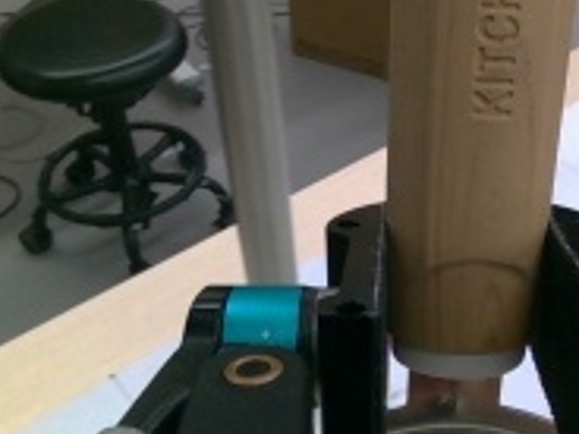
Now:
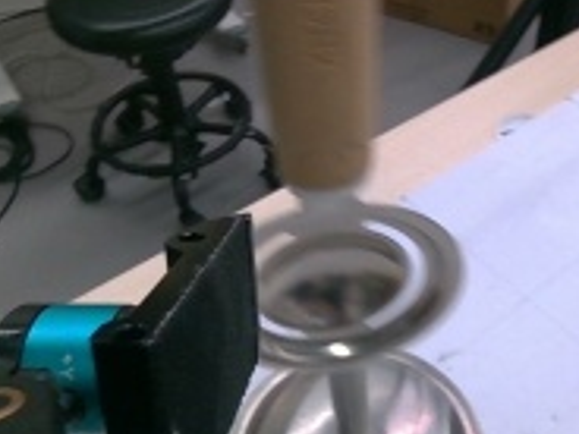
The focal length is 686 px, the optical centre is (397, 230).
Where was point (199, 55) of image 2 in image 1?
[153, 106]
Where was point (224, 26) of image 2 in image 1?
[180, 77]
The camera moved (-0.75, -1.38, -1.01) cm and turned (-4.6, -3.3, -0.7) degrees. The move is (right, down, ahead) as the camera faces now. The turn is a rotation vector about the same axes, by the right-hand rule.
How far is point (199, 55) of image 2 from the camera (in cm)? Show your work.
Same point in image 1: (153, 106)
Lens distortion: small
Corrected for the turn = (153, 106) rotated by (4.6, 3.3, 0.7) degrees = (195, 48)
Disparity in y = 48 − 55 = -7 px, too small to triangulate
Depth by eye ≈ 178.5 cm
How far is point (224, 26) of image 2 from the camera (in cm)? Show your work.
Same point in image 1: (180, 77)
Lens distortion: small
Corrected for the turn = (180, 77) rotated by (4.6, 3.3, 0.7) degrees = (221, 19)
Disparity in y = 19 − 26 = -7 px, too small to triangulate
Depth by eye ≈ 175.0 cm
